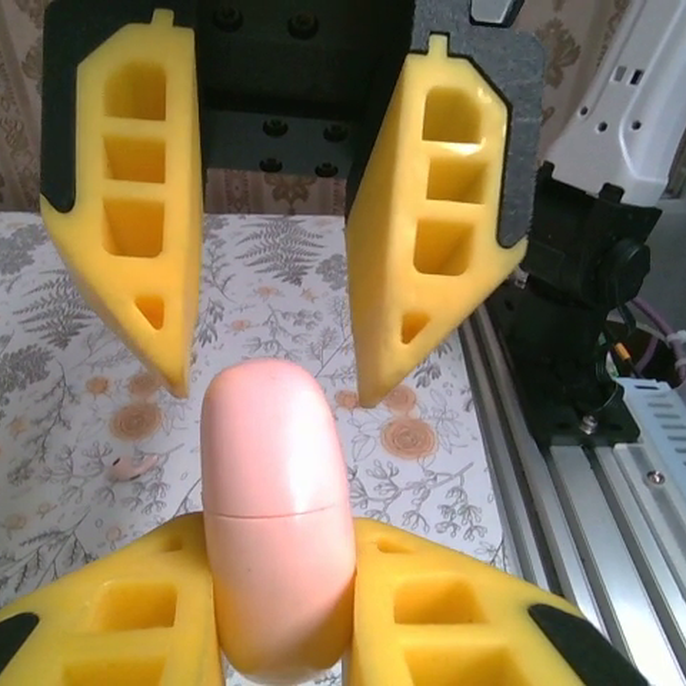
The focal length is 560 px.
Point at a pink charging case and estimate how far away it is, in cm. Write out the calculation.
Position in the image: (275, 529)
Opposite edges: (204, 529), (351, 514)
Apparent span = √((351 − 204)² + (529 − 514)²) = 148 px
Physical span ≈ 1.9 cm
Depth = focal length × physical span ÷ apparent span = 560 × 1.9 ÷ 148 = 7.2 cm
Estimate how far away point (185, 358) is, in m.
0.098
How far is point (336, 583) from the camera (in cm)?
6.9
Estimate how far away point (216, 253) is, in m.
0.613
